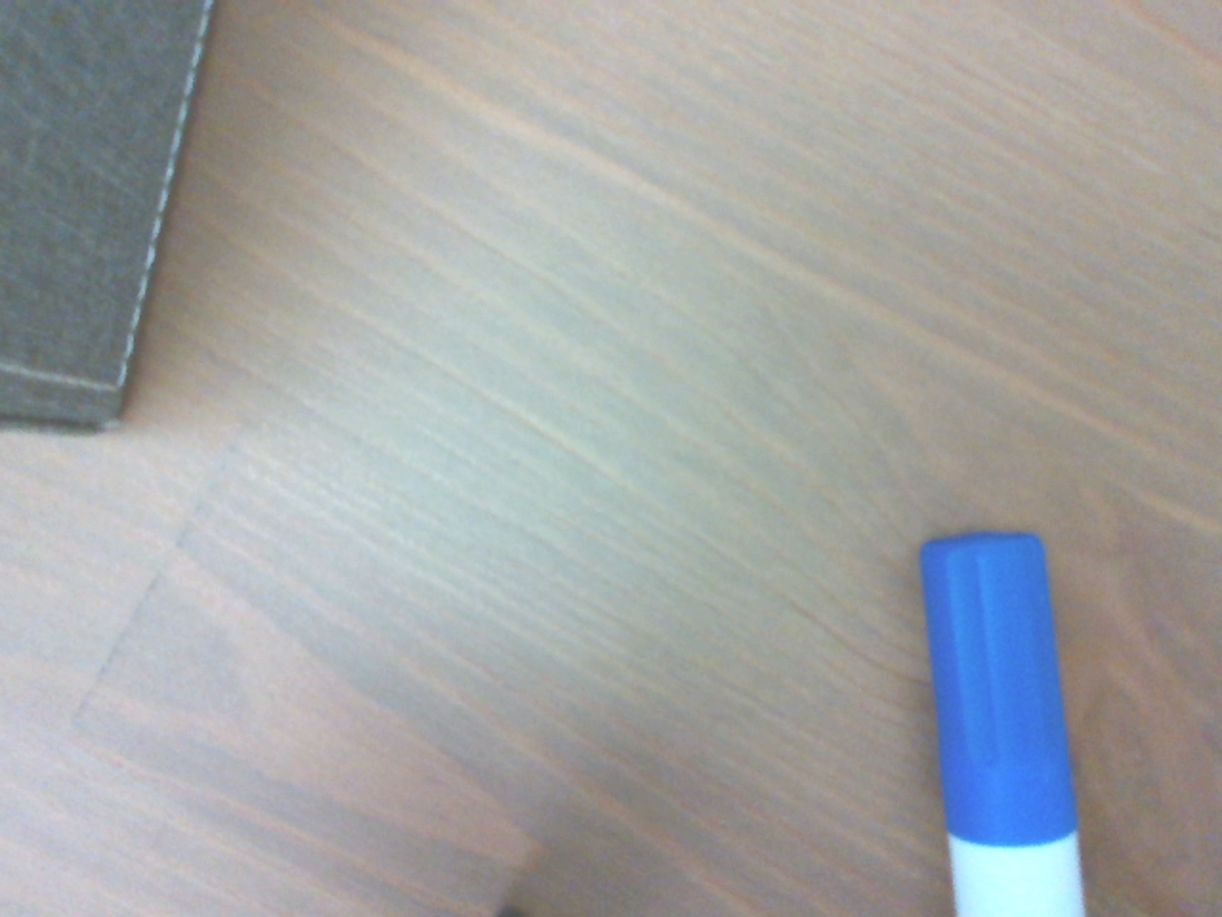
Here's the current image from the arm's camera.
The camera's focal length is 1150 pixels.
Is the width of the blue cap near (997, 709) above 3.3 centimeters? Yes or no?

no

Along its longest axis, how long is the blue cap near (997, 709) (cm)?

3.7 centimeters

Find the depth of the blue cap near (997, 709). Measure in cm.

13.8 centimeters

